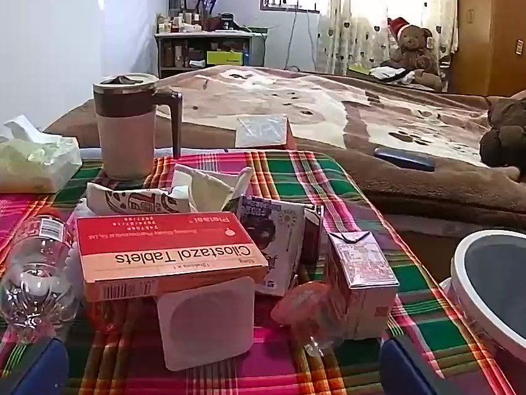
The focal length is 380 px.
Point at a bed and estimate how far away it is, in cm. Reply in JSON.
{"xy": [411, 127], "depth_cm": 109.0}
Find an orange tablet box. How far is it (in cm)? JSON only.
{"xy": [166, 256], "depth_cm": 21.3}
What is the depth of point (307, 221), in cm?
31.4
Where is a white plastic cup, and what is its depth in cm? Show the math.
Position in the image: (206, 327)
Endpoints: (160, 334), (253, 314)
Span in the image = √((253 − 160)² + (334 − 314)²) = 95 px
True span ≈ 6.1 cm
Distance = focal length × true span ÷ span in the image = 380 × 6.1 ÷ 95 = 24.4 cm
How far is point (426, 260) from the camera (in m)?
0.689
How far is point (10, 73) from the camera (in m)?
1.317
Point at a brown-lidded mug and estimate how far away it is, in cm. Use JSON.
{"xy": [129, 127], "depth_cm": 46.4}
